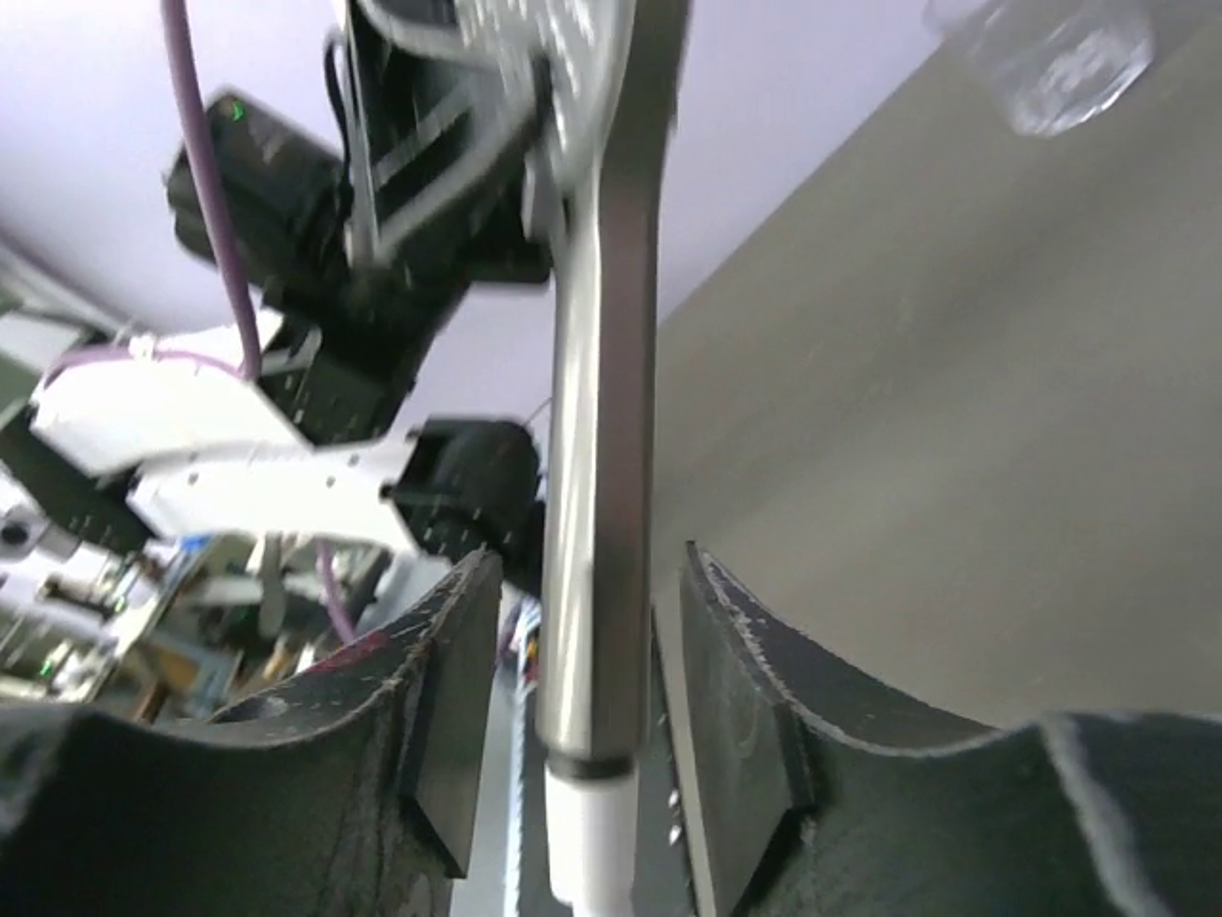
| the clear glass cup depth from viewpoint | 38.3 cm |
